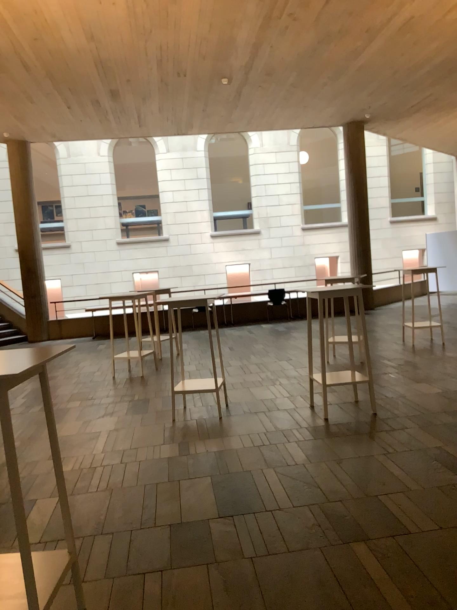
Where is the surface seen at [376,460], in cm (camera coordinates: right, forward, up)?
(103, 359, -110)

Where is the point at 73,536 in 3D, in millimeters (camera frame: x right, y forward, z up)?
(-872, 2855, -1304)

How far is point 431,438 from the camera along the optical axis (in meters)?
3.88

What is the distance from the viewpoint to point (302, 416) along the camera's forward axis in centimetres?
467

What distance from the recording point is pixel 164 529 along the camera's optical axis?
9.47ft

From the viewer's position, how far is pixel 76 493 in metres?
3.46

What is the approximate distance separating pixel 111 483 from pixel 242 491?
954 mm

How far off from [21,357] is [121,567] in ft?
4.26

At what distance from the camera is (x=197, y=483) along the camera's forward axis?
345 centimetres

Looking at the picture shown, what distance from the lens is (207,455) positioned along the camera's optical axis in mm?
3951

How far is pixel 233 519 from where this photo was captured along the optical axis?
9.61 feet

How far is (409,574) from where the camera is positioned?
91.3 inches

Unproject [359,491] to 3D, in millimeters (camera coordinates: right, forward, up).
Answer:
(803, 3146, -1158)

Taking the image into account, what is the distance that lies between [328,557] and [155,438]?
7.42 feet

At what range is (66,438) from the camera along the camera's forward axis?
4.58m
